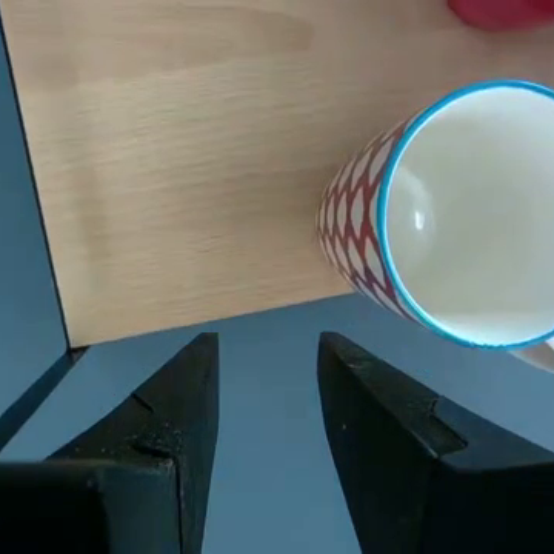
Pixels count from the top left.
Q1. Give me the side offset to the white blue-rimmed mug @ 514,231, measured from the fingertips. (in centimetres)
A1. right by 8.8

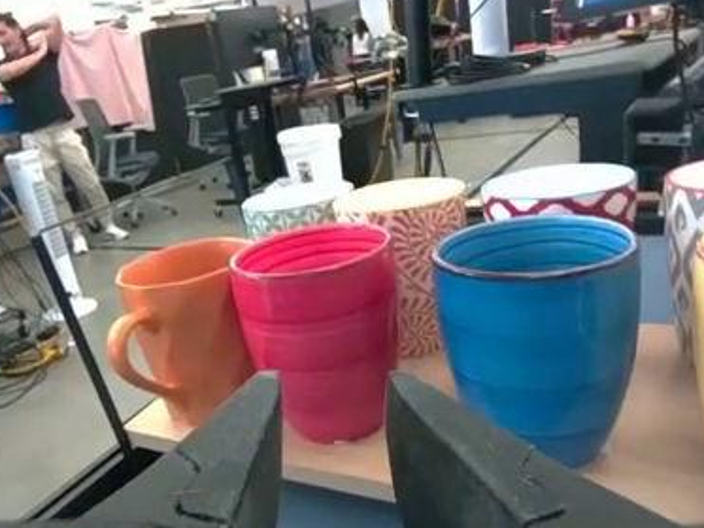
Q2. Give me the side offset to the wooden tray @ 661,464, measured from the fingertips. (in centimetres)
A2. right by 16.2

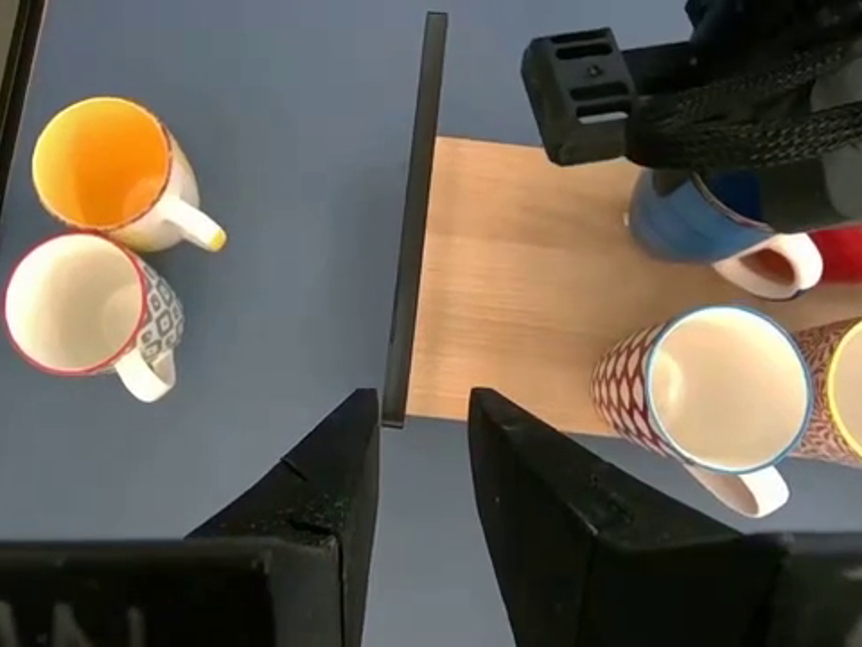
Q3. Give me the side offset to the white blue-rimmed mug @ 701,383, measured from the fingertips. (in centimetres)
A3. right by 15.5

